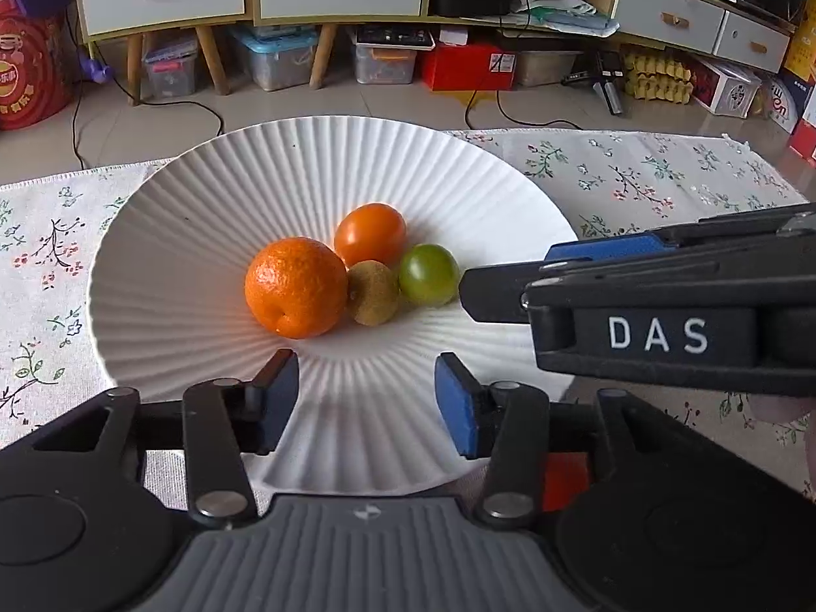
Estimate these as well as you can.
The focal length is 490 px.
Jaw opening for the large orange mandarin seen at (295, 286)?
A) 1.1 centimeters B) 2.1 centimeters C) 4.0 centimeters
C
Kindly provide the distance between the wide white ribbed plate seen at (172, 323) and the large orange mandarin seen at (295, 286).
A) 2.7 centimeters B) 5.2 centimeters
B
